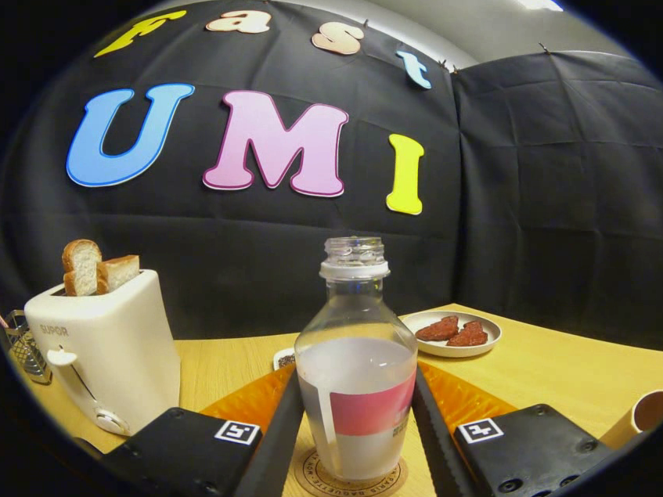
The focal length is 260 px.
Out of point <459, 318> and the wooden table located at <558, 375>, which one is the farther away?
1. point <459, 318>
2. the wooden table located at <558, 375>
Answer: 1
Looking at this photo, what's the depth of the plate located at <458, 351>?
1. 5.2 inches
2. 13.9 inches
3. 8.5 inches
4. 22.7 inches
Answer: 2
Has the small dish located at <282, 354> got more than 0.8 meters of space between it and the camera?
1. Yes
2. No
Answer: 2
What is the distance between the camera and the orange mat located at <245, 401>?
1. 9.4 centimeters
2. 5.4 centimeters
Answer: 1
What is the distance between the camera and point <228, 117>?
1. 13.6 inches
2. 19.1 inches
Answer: 2
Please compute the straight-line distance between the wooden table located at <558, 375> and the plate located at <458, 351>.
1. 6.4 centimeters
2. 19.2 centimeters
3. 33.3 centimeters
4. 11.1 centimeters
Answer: 2
